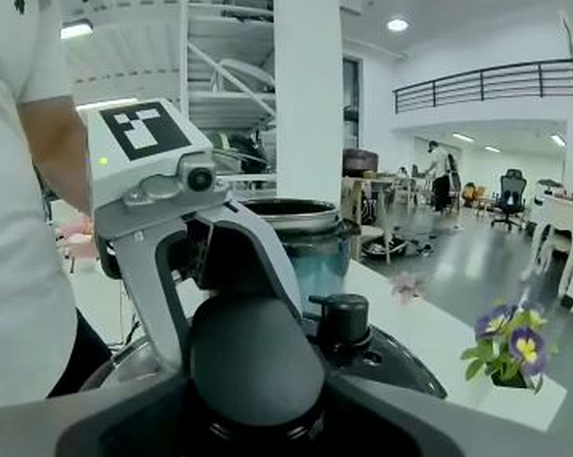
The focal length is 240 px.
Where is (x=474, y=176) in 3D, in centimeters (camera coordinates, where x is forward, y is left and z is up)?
(641.6, -561.9, 166.6)

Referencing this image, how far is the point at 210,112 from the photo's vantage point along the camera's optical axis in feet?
4.737

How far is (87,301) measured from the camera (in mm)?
1766

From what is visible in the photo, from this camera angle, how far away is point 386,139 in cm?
721.6

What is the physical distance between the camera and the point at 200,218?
17.3 centimetres

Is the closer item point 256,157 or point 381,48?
point 256,157

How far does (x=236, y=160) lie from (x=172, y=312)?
1230 millimetres

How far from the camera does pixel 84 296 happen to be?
1.853m

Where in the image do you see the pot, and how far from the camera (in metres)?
(306, 229), 0.315 metres

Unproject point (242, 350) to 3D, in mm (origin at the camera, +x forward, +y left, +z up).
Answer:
(101, 20, -56)

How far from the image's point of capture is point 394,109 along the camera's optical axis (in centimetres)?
714.0

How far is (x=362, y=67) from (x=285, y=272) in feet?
26.392

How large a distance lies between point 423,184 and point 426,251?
13.340 feet

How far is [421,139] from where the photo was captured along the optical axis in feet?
24.102

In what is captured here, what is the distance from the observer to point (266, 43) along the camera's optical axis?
1.365m

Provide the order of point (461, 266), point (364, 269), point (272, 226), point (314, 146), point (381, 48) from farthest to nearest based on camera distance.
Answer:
1. point (381, 48)
2. point (461, 266)
3. point (314, 146)
4. point (364, 269)
5. point (272, 226)

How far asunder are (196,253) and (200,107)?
4.533 feet

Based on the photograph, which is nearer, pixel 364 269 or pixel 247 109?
pixel 364 269

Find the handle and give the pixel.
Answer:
(252, 355)
